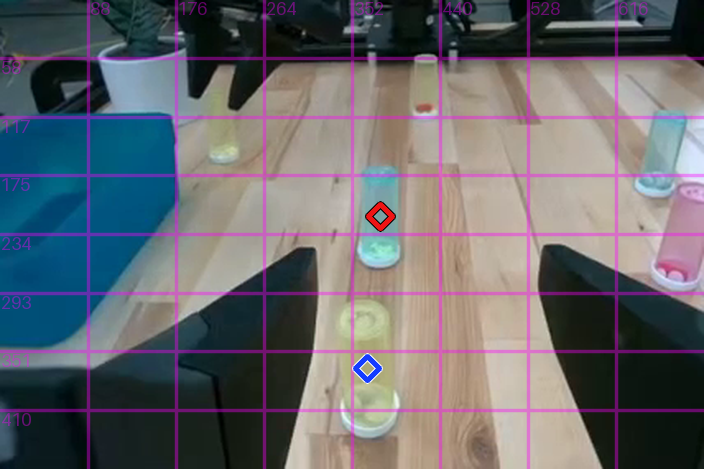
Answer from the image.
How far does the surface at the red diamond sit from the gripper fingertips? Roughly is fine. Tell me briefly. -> Approximately 0.23 m.
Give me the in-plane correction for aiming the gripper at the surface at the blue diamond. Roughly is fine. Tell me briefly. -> 0.02 m to the left and 0.10 m down, roughly.
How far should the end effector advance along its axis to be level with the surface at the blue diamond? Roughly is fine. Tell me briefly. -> Approx. 0.09 m.
